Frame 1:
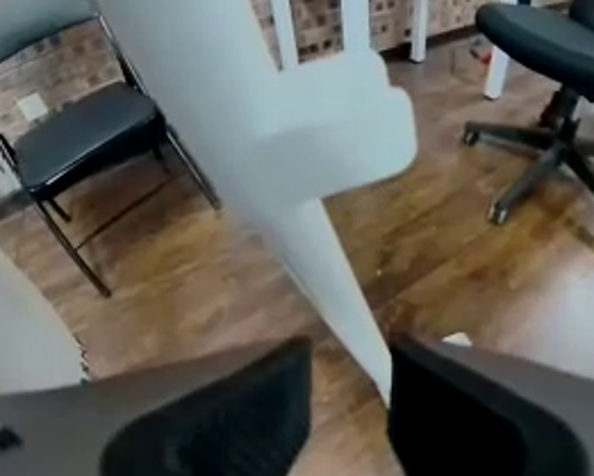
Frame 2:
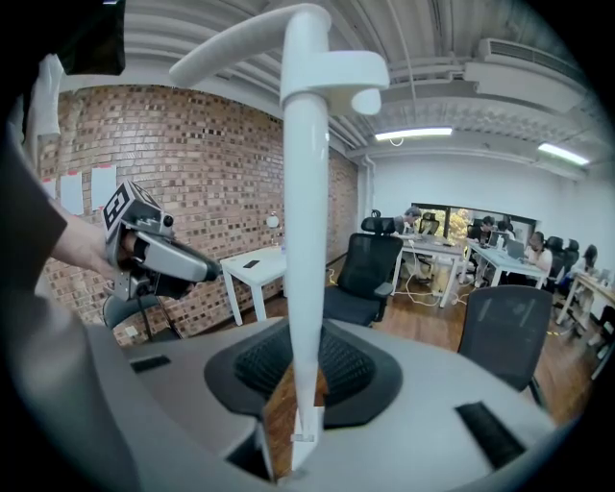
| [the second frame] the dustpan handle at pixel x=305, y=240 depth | 6 cm |
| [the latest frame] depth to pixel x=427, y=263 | 251 cm |
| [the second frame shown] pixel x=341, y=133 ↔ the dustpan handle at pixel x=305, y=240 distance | 312 cm |
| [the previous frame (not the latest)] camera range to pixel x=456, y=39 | 167 cm |
